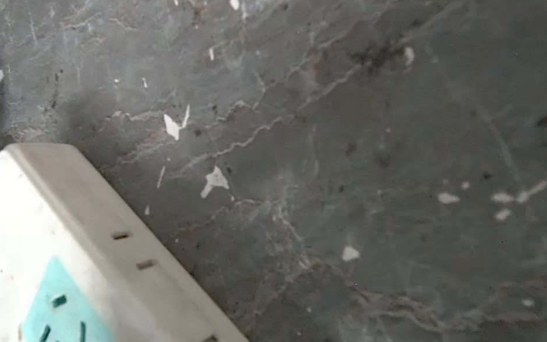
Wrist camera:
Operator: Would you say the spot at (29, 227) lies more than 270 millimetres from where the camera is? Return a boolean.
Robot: false
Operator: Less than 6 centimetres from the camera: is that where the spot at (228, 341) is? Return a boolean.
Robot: false
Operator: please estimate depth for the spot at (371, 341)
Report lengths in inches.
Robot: approximately 4.1 inches
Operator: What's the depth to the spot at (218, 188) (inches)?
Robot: approximately 4.8 inches
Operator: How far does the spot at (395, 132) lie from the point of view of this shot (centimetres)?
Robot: approximately 10.0 centimetres
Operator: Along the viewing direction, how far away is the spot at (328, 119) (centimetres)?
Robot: approximately 10.7 centimetres
